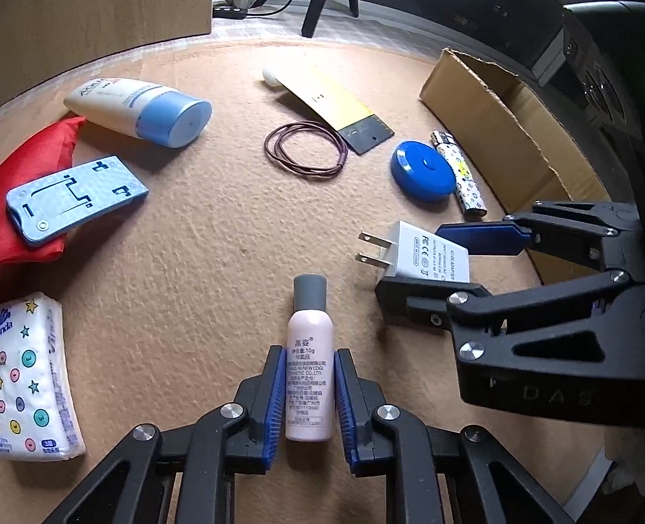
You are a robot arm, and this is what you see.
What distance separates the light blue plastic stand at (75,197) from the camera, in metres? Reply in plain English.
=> From the lens, the light blue plastic stand at (75,197) is about 0.10 m away.
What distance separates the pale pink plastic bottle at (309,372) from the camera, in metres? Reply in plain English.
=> From the lens, the pale pink plastic bottle at (309,372) is about 0.11 m away.
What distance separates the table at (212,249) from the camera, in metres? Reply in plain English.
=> From the lens, the table at (212,249) is about 0.14 m away.
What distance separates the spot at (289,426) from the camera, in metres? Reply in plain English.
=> From the lens, the spot at (289,426) is about 0.10 m away.
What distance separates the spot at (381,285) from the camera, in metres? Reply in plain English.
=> From the lens, the spot at (381,285) is about 0.13 m away.
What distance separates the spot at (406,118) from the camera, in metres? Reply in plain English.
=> From the lens, the spot at (406,118) is about 0.23 m away.
